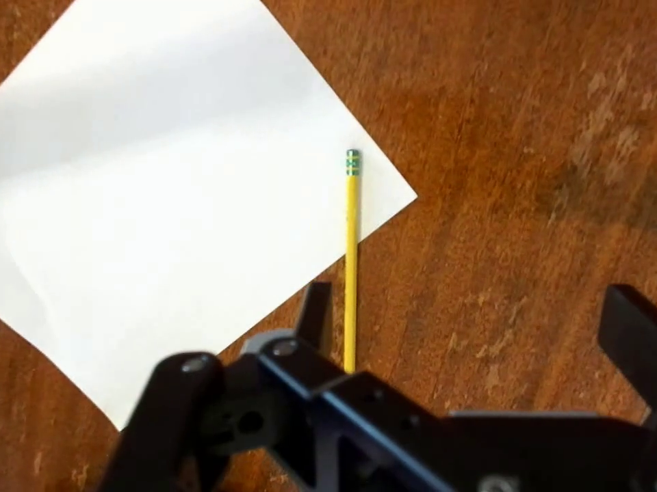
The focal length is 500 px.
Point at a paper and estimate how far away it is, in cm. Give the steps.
Position in the image: (136, 182)
Edge pixels: (32, 50), (253, 325)
Size in pixels = √((253 - 32)² + (325 - 50)²) = 353 px
Physical size ≈ 21.8 cm
Depth = focal length · physical size / size in pixels = 500 · 21.8 / 353 = 30.9 cm
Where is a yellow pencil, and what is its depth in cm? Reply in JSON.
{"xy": [352, 162], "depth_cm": 30.6}
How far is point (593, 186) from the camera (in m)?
0.302
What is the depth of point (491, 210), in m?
0.310
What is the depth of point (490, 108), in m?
0.295
